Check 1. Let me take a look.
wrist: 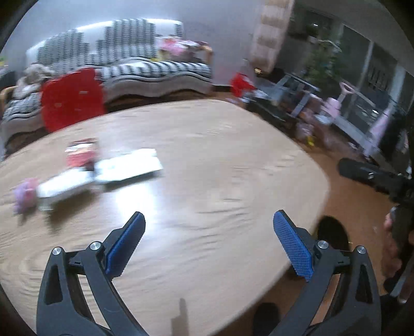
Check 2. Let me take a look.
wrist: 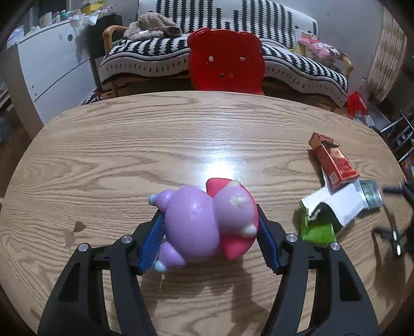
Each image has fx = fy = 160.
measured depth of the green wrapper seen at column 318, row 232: 11.4 centimetres
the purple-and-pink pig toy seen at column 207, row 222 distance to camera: 8.5 centimetres
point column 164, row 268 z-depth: 8.0 centimetres
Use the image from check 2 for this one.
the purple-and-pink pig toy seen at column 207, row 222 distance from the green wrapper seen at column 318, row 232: 11.3 centimetres
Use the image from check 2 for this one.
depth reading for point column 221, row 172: 18.3 centimetres
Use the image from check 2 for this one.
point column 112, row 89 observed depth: 81.3 centimetres
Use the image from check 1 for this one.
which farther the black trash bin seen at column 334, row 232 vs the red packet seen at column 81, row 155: the black trash bin
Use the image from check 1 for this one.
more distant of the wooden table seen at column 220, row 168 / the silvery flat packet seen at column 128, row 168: the wooden table
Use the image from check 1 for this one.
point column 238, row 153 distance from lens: 34.3 centimetres
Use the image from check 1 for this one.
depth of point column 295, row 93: 117.3 centimetres
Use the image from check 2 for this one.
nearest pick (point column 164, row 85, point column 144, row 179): point column 144, row 179
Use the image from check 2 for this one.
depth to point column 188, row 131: 22.2 centimetres
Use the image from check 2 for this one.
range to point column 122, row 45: 61.9 centimetres
